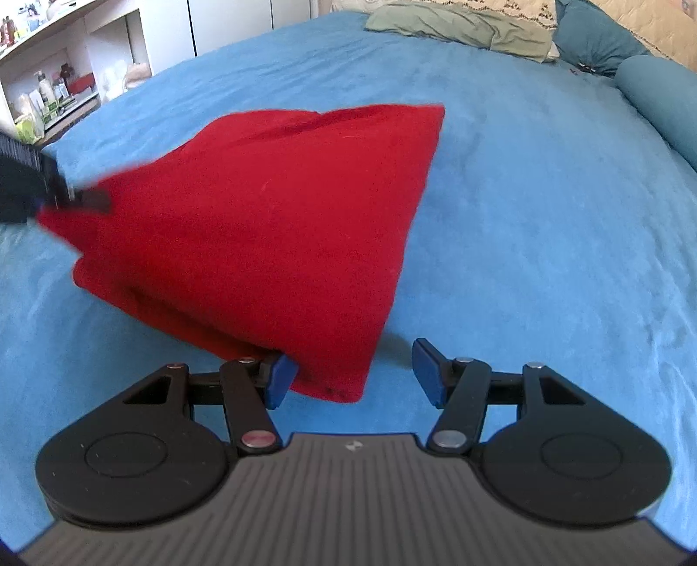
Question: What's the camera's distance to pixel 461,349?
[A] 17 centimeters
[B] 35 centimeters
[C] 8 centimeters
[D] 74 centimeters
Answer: A

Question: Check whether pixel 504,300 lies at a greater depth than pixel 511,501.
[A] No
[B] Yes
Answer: B

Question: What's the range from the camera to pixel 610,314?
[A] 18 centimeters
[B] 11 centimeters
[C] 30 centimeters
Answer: A

